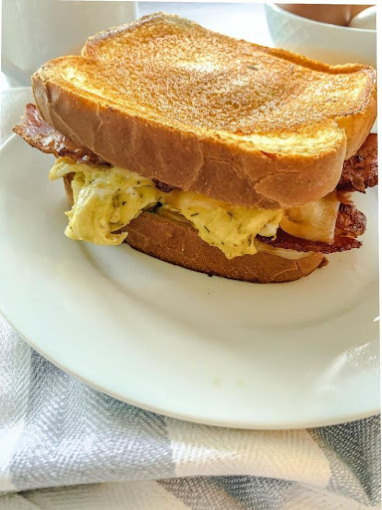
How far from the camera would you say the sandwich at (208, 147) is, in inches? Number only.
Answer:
13.3
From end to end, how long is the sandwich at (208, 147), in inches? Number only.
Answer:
5.7
